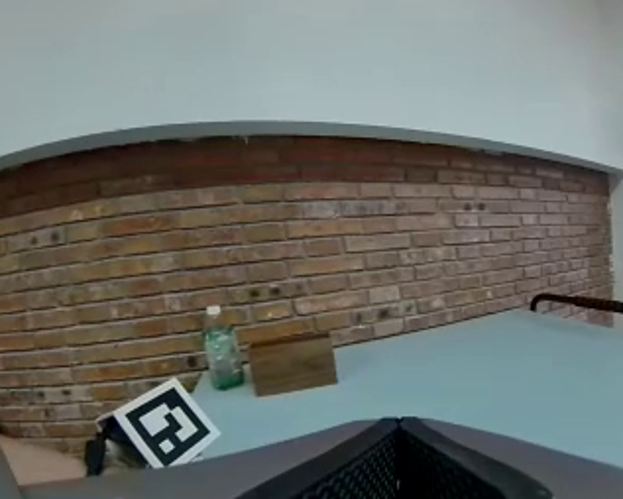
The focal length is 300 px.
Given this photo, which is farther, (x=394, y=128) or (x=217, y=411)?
(x=394, y=128)

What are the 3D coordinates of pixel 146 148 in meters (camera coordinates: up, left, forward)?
(0.292, 0.488, 0.849)

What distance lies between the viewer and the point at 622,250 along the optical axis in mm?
1047

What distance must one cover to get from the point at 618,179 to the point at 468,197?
42.50 inches

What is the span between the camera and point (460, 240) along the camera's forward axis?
0.97 metres

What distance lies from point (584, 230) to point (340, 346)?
133.5 centimetres

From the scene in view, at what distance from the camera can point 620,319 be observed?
1015 mm

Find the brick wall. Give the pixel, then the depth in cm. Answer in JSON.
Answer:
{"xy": [258, 240], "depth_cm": 88.3}

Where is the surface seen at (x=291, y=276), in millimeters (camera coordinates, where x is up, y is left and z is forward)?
(-77, 59, 891)

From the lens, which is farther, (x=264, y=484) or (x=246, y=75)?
(x=246, y=75)

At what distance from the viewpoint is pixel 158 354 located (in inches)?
32.73

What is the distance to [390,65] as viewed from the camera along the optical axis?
0.81 meters

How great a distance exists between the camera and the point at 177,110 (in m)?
0.74

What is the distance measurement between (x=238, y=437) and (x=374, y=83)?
0.93 m

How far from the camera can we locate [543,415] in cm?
34.1

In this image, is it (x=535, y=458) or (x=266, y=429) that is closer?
(x=535, y=458)

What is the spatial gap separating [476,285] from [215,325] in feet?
2.88

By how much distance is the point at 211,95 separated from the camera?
75.1 centimetres
